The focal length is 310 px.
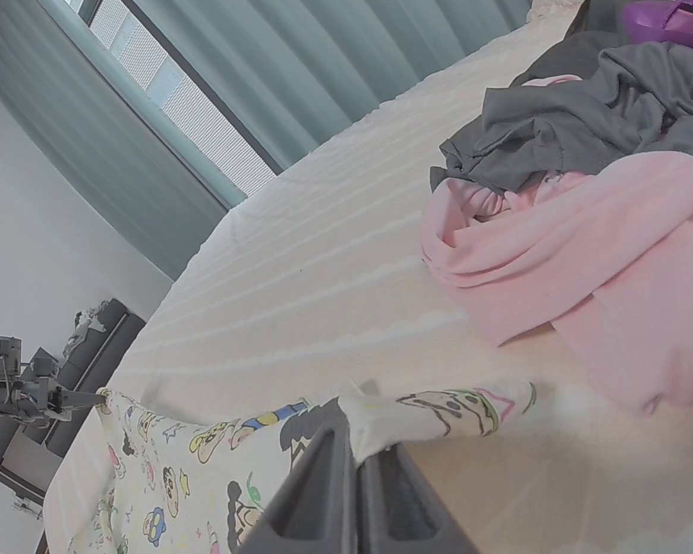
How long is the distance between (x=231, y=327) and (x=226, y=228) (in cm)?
81.0

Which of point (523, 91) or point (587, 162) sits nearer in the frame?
point (587, 162)

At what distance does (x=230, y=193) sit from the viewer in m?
1.79

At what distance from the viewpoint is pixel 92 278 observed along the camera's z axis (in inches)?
81.06

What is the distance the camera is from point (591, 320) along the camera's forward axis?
0.12 m

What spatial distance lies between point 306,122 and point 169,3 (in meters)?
0.94

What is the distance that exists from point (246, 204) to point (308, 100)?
0.59 metres

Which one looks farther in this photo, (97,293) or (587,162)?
(97,293)

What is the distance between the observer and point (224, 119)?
1.51 m

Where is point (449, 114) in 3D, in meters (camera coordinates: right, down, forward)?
(0.186, -0.291, 0.494)

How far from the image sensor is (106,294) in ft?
6.96

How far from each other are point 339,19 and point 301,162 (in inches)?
26.19

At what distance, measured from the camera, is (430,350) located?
21.0cm

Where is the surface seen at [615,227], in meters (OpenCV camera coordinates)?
(0.122, -0.021, 0.111)

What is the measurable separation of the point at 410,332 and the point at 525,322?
92 millimetres

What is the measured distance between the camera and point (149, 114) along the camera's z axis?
1.45 metres

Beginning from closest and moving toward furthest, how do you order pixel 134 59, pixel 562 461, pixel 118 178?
pixel 562 461
pixel 134 59
pixel 118 178

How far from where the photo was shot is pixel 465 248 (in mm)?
197

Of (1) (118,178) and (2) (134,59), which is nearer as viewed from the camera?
(2) (134,59)

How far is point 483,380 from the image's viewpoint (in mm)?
172

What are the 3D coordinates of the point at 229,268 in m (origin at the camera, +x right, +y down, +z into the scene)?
(-0.284, -0.019, 0.716)

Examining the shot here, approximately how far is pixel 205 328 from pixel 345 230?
317 millimetres

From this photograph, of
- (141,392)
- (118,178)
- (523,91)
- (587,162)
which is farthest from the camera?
(118,178)
